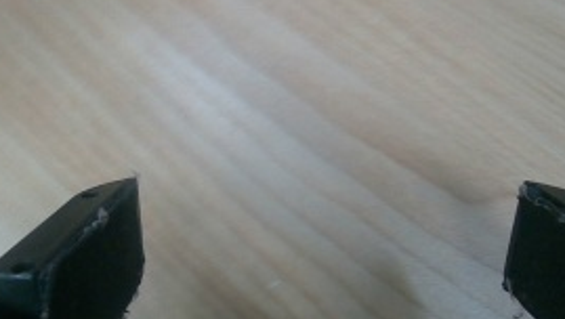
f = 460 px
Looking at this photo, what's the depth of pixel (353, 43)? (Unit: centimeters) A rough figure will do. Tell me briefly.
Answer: Pixel (353, 43) sits about 16 cm away.
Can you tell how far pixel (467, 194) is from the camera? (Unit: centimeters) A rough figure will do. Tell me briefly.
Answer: About 14 cm.
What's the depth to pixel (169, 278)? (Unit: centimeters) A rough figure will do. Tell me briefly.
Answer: Its depth is about 12 cm.
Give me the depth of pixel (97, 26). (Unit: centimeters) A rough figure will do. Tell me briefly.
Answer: Depth: 15 cm.
